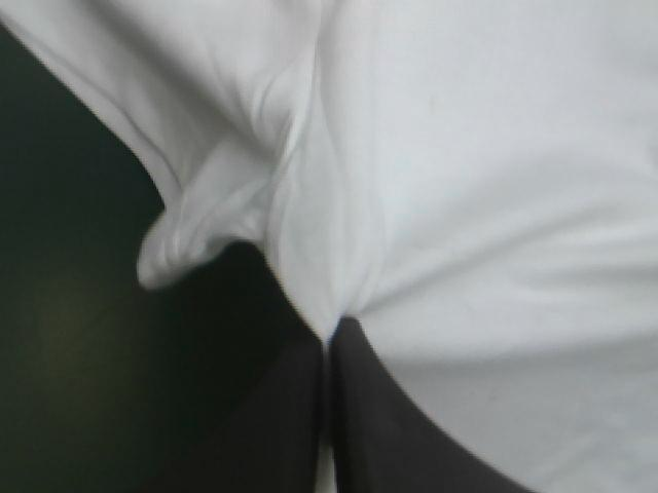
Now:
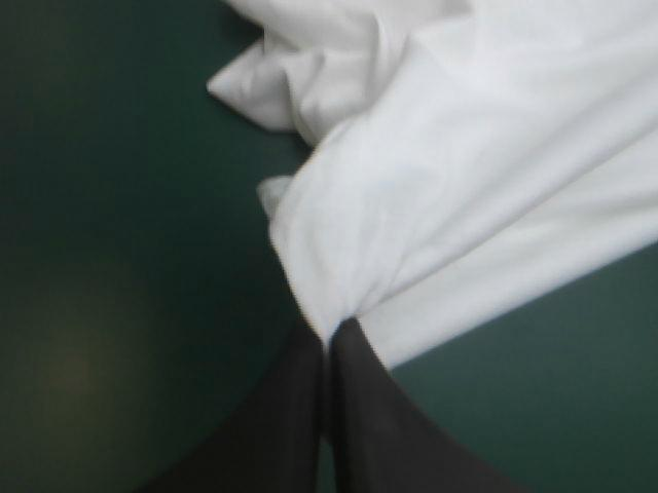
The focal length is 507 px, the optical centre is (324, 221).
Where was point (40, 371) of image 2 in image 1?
[31, 449]
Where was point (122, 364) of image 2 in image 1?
[110, 437]
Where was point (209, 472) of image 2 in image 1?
on the gripper
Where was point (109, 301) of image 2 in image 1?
[91, 377]
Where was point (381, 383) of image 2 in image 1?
on the gripper
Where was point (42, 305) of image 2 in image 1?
[25, 386]
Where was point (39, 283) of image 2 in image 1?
[20, 365]
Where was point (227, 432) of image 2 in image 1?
on the gripper
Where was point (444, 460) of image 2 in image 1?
on the gripper
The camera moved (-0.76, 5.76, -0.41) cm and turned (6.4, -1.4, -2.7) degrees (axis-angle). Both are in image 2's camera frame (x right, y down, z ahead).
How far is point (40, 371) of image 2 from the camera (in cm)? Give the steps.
Same point in image 1: (31, 449)
Lens distortion: small
Corrected for the turn = (31, 449) rotated by (-6.4, 1.4, 2.7) degrees = (19, 502)
Shift in y = 502 − 371 = 131 px
Pixels from centre = 502 − 221 = 281 px
Depth = (focal length × move down − pixels from centre × move ahead) ÷ shift = (507 × 5.76 − 281 × (-0.41)) ÷ 131 = (2920.32 − (-115.21)) ÷ 131 = 3035.53 ÷ 131 = 23.2 cm
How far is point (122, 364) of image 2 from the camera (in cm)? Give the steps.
Same point in image 1: (110, 437)
Lens distortion: small
Corrected for the turn = (110, 437) rotated by (-6.4, 1.4, 2.7) degrees = (101, 494)
Shift in y = 494 − 364 = 130 px
Pixels from centre = 494 − 221 = 273 px
Depth = (focal length × move down − pixels from centre × move ahead) ÷ shift = (507 × 5.76 − 273 × (-0.41)) ÷ 130 = (2920.32 − (-111.93)) ÷ 130 = 3032.25 ÷ 130 = 23.3 cm
